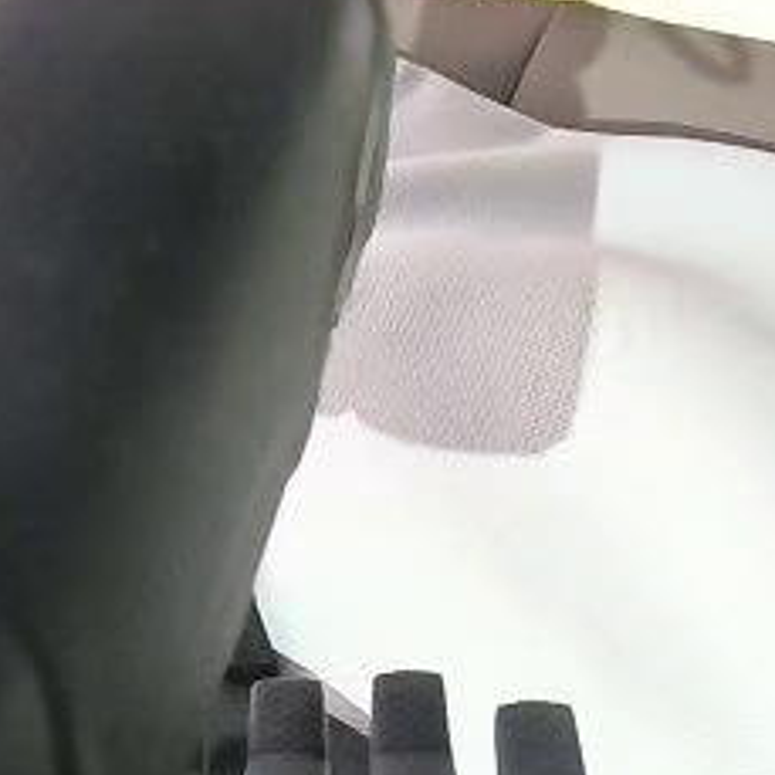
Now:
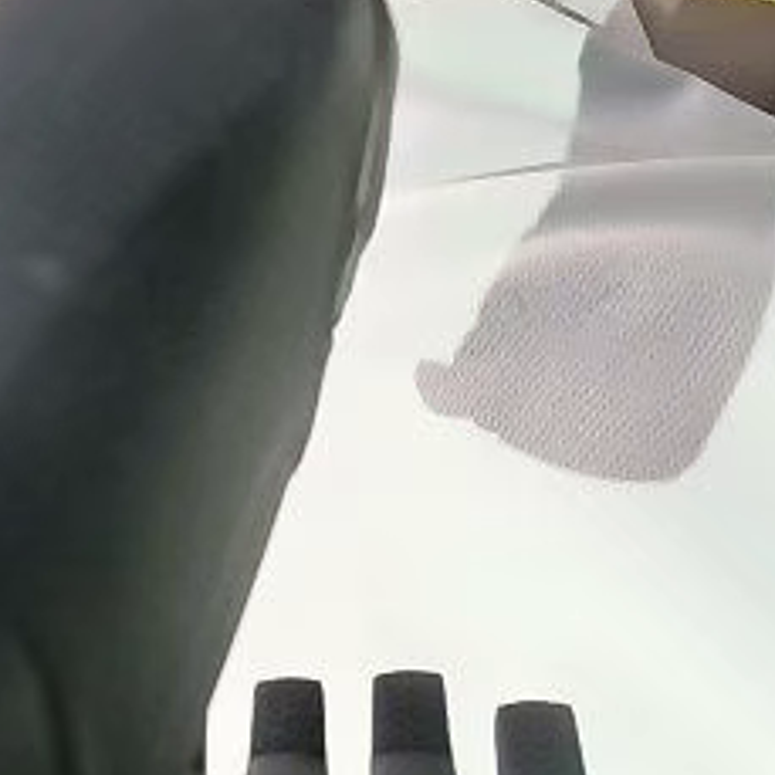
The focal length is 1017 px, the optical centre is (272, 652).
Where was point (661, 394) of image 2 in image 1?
[421, 396]
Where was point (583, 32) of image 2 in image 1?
hidden
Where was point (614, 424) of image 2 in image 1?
[382, 429]
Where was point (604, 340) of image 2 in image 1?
[365, 346]
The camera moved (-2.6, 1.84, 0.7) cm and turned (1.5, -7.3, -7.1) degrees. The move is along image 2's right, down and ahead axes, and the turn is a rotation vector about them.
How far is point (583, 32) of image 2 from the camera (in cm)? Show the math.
Same point in image 1: hidden, so can't triangulate
Depth ~ 51.7 cm
